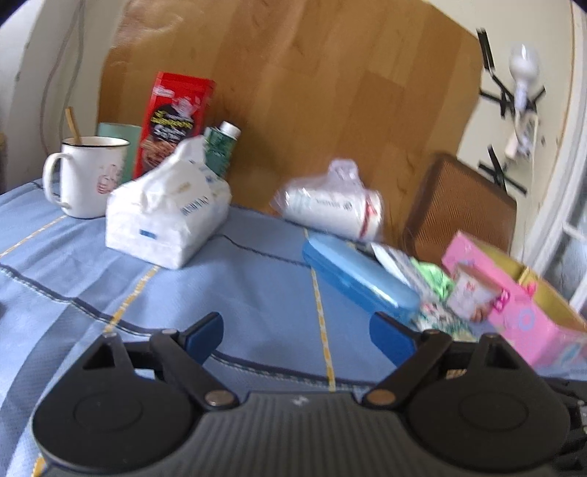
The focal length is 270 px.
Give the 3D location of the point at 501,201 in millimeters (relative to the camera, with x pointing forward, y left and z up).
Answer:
(546, -510, 128)

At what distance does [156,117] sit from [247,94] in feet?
0.61

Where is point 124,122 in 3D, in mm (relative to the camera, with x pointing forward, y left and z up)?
(405, 341, 252)

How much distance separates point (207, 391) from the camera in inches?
2.38

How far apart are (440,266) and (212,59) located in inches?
23.58

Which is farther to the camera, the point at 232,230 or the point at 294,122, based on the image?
the point at 294,122

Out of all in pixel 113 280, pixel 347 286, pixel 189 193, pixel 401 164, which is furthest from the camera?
pixel 401 164

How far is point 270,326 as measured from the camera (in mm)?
205

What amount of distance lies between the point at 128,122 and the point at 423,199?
0.61 meters

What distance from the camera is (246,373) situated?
0.16 metres

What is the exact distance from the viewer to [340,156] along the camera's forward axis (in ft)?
1.65

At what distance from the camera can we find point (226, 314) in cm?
19.7

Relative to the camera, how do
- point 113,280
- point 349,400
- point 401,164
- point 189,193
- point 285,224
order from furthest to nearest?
1. point 401,164
2. point 285,224
3. point 189,193
4. point 113,280
5. point 349,400

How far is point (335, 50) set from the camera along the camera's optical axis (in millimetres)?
403

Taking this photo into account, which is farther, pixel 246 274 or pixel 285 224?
pixel 285 224

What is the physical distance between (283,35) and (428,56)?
0.969 feet

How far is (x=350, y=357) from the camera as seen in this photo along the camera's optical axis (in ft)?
0.66

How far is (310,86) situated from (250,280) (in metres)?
0.39

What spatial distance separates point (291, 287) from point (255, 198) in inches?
11.75

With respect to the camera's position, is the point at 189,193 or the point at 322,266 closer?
the point at 189,193

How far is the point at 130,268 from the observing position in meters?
0.20

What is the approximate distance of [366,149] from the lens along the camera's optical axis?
50.1cm

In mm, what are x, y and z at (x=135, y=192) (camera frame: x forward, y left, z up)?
(199, 139, 50)
